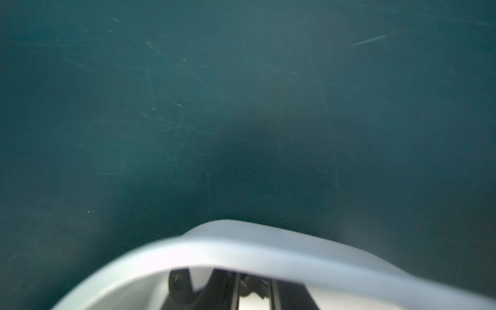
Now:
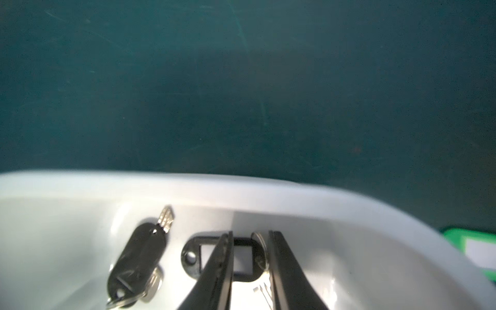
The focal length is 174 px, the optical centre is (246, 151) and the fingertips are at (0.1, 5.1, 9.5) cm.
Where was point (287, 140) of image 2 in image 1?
[356, 206]
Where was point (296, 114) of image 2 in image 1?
[366, 183]
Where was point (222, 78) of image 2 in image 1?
[302, 136]
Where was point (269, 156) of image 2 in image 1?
[338, 219]
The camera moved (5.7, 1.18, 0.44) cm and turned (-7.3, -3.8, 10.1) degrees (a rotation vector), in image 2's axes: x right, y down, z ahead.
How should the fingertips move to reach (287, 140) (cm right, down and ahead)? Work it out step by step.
Same point in image 1: (356, 206)
Lens distortion: small
Corrected for the turn = (356, 206) rotated by (7.3, 3.8, -10.1) degrees = (376, 163)
Shift in x = 376 - 287 = 89 px
Pixels from centre = 376 - 246 = 130 px
Depth = (focal length * move right - pixels from centre * move ahead) / shift = (174 * 5.7 - 130 * 0.44) / 89 = (991.8 - 57.2) / 89 = 934.6 / 89 = 10.5 cm
Right of the camera = (x - centre x) * depth / focal length = (287 - 246) * 10.5 / 174 = 2.5 cm
Down from the camera = (y - centre y) * depth / focal length = (140 - 151) * 10.5 / 174 = -0.7 cm
From the fingertips = (right, down, depth) - fingertips = (2.5, -0.7, 10.5) - (0.1, 5.1, 9.5) = (2.4, -5.8, 1.0) cm
Would closing now pinch that exact spot? no
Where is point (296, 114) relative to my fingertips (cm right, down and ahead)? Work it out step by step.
Same point in image 1: (366, 183)
Lens distortion: small
Corrected for the turn = (366, 183) rotated by (7.3, 3.8, -10.1) degrees = (385, 138)
Shift in x = 385 - 296 = 89 px
Pixels from centre = 385 - 246 = 139 px
Depth = (focal length * move right - pixels from centre * move ahead) / shift = (174 * 5.7 - 139 * 0.44) / 89 = (991.8 - 61.16) / 89 = 930.64 / 89 = 10.5 cm
Right of the camera = (x - centre x) * depth / focal length = (296 - 246) * 10.5 / 174 = 3.0 cm
Down from the camera = (y - centre y) * depth / focal length = (114 - 151) * 10.5 / 174 = -2.2 cm
From the fingertips = (right, down, depth) - fingertips = (3.0, -2.2, 10.5) - (0.1, 5.1, 9.5) = (2.9, -7.3, 1.0) cm
Would closing now pinch that exact spot? no
